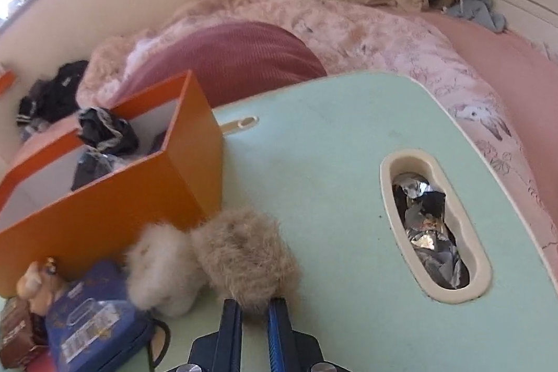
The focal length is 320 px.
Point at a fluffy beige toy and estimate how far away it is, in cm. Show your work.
Position in the image: (242, 253)
Edge pixels: (209, 279), (282, 239)
Apparent span = √((282 - 209)² + (279 - 239)²) = 83 px
Actual span ≈ 3.5 cm
Depth = focal length × actual span / apparent span = 320 × 3.5 / 83 = 13.5 cm
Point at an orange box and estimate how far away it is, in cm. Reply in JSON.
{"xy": [30, 220], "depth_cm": 16.5}
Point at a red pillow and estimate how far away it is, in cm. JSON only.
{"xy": [236, 60], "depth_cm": 32.3}
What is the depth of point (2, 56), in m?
1.063
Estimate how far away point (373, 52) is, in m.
0.490
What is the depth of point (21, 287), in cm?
17.5
